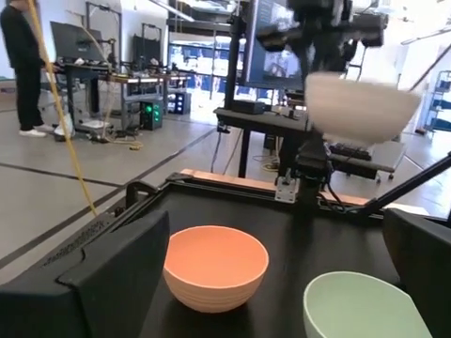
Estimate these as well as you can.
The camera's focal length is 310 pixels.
Which way must the coral-pink bowl at (217,257) move to reach the mint-green bowl at (357,308), left or right?
right
Does the coral-pink bowl at (217,257) need to move down or up in the image so that it reaches the mint-green bowl at (357,308)?
down
